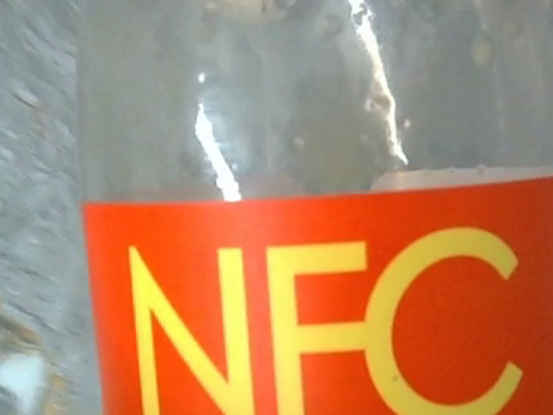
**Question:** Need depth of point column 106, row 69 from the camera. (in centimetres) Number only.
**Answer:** 6.6

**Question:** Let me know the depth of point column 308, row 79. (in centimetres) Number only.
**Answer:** 5.5

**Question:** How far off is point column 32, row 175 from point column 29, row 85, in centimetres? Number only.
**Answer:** 3.7

